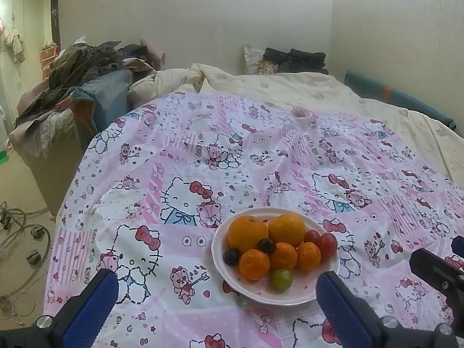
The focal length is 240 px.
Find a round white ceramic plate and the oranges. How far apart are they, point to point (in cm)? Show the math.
Round white ceramic plate: pixel (294, 297), depth ≈ 28.2 cm
Oranges: pixel (247, 233), depth ≈ 33.4 cm
Difference in the image plane ≈ 10.1 cm
Depth difference = 33.4 - 28.2 = 5.2 cm
Straight-line distance = √(difference in the image plane² + depth difference²) = √(10.1² + 5.2²) = 11.4 cm
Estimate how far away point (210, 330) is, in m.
0.25
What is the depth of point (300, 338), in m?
0.25
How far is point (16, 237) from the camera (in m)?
0.94
